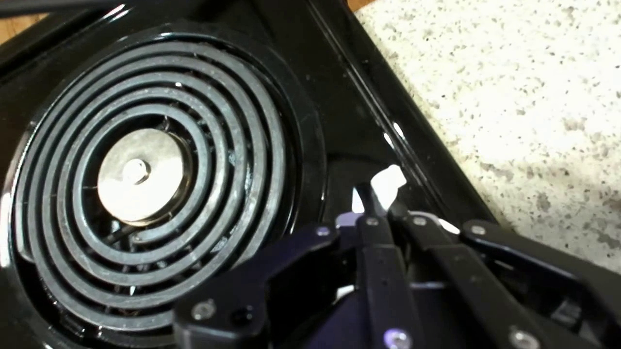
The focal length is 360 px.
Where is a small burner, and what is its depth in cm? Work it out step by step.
Position in the image: (143, 180)
Edges: (127, 223), (161, 131)
Size in pixels = sqrt((161 - 127)**2 + (223 - 131)**2) = 98 px
Physical size ~ 6.3 cm
Distance from the camera = focal length * physical size / size in pixels = 360 * 6.3 / 98 = 23.1 cm
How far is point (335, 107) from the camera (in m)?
0.219
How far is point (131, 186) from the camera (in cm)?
22.9
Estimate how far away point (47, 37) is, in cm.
29.5
